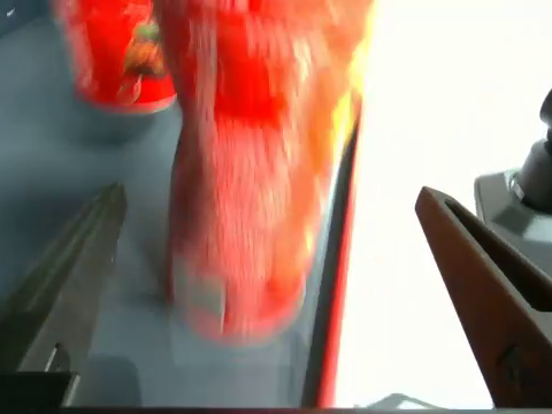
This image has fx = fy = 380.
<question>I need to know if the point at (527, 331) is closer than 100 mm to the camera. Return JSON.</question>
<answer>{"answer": true}</answer>
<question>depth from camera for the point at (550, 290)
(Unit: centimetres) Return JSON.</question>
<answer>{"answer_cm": 8.8}</answer>
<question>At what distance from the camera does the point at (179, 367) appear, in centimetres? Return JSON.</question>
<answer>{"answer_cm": 15.9}</answer>
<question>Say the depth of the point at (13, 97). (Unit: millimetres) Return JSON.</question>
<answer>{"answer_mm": 261}</answer>
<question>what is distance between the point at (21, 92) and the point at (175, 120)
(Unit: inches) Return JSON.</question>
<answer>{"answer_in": 4.7}</answer>
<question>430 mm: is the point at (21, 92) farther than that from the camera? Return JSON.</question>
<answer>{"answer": false}</answer>
